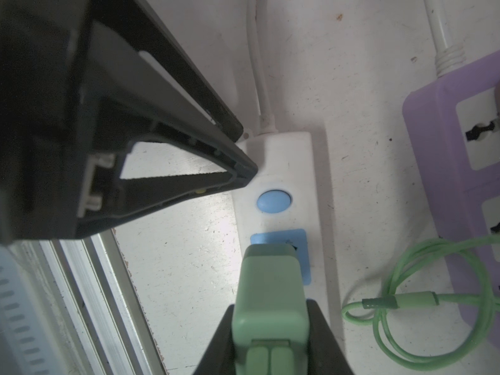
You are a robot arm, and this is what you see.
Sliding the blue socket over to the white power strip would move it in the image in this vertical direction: up.
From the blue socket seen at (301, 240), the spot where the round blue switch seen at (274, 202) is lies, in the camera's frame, 1.5 cm to the left, 2.0 cm up and 0.3 cm back.
